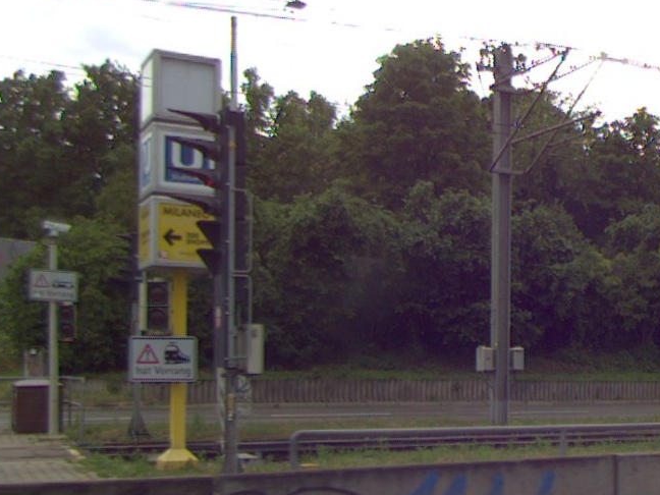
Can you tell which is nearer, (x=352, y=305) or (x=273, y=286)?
(x=273, y=286)

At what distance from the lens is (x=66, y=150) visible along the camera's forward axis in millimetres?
57348

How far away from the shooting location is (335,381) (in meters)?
29.2

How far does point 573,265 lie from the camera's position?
106ft

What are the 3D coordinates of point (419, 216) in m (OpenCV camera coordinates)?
(2.76, -0.93, 31.00)

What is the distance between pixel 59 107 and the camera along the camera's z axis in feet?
181

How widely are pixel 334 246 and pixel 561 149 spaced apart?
69.7ft

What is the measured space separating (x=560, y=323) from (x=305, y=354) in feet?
33.4

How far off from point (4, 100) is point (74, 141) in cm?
376

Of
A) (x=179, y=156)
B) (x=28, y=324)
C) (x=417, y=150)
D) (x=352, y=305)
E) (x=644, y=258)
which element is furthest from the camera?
(x=417, y=150)

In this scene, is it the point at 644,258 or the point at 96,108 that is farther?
the point at 96,108

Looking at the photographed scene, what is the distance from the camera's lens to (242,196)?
10.5 m

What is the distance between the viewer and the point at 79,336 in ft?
95.1

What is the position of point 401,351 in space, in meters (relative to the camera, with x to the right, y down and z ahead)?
(2.28, 3.16, 31.82)

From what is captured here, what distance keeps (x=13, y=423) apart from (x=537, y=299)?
1996 cm

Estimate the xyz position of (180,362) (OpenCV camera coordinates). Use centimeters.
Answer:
(-167, 128, 1207)

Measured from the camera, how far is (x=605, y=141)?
49.4 metres

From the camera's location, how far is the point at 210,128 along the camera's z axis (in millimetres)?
10521

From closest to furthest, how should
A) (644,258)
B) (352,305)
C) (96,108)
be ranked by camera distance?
(352,305) < (644,258) < (96,108)

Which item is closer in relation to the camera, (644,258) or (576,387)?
(576,387)

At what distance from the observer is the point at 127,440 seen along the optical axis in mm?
15204

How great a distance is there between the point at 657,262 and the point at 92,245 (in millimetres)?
19619

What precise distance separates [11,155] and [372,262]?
28.7m
